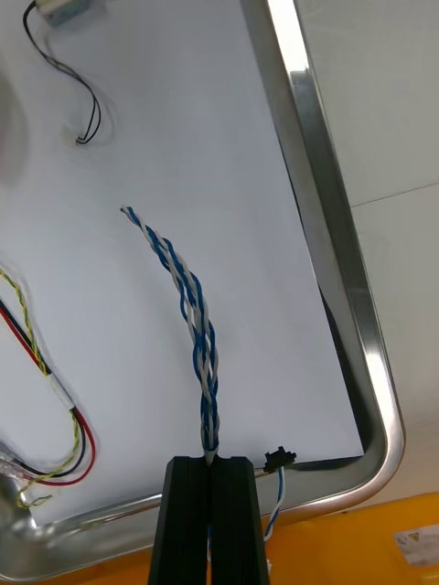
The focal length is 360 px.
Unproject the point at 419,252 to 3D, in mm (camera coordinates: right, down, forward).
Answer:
(114, -22, 197)

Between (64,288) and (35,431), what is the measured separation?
0.09m

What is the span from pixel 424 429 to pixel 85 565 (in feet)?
0.72

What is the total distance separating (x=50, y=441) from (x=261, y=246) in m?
0.17

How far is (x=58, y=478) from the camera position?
0.23 m

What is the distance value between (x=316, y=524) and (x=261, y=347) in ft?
0.42

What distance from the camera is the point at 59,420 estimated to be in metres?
0.22

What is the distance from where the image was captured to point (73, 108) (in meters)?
0.18

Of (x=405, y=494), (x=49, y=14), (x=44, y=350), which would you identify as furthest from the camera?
(x=405, y=494)

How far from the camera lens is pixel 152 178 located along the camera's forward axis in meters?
0.18

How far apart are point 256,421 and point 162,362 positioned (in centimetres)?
6.7

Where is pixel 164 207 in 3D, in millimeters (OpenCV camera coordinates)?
(-25, -44, 188)

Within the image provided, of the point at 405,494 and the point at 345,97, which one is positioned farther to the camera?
the point at 405,494

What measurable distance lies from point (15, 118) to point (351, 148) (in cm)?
17.0

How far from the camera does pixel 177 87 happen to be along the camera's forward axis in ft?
0.57

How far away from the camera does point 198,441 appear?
0.22 metres

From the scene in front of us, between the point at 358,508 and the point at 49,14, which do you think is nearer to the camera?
the point at 49,14

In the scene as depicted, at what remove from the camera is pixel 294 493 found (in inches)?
7.91

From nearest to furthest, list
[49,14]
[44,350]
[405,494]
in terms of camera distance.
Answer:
[49,14] < [44,350] < [405,494]

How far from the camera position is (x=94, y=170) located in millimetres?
184

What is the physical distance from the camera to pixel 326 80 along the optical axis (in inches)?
6.95

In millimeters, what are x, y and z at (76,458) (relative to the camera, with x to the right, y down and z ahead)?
(-84, 103, 222)
